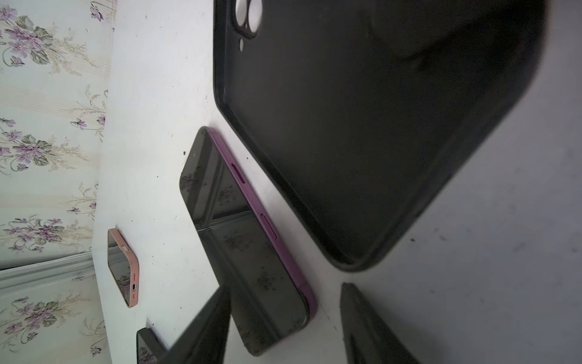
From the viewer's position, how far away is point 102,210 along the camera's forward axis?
0.490 metres

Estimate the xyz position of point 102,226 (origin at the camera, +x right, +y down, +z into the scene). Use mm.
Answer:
(-452, 107, 499)

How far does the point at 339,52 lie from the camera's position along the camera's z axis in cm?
7.7

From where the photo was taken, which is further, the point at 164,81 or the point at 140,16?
the point at 140,16

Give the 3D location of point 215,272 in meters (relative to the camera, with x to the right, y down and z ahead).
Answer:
(-0.056, 0.068, 0.161)

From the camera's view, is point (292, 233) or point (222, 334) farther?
point (292, 233)

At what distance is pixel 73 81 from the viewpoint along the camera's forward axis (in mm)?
423

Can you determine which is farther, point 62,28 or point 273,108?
point 62,28

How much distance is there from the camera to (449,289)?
74mm

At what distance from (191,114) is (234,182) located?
0.096m

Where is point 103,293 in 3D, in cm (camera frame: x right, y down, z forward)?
(-44.2, 25.6, 49.0)

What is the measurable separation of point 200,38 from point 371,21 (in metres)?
0.170

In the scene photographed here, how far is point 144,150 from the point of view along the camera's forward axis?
0.286 m

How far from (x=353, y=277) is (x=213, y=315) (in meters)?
0.063

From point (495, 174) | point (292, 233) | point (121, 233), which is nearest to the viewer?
point (495, 174)

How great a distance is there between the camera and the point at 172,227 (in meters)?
0.228

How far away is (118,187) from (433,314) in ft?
1.599

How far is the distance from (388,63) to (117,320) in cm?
59.2

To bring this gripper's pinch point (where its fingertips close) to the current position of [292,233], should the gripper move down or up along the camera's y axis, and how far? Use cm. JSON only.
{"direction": "up", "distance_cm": 2.1}

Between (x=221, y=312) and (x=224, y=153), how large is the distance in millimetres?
103

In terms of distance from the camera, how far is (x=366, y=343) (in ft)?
0.227

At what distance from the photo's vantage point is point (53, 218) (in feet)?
1.710

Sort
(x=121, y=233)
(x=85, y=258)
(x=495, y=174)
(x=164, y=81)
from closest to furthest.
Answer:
1. (x=495, y=174)
2. (x=164, y=81)
3. (x=121, y=233)
4. (x=85, y=258)

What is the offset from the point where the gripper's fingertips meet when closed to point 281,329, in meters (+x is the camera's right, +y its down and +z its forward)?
(-0.004, 0.031, 0.024)

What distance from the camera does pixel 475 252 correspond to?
0.069m

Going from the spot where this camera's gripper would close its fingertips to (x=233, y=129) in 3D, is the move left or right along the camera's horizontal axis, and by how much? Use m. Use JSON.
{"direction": "left", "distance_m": 0.036}

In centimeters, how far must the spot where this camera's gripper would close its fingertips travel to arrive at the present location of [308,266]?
2.2
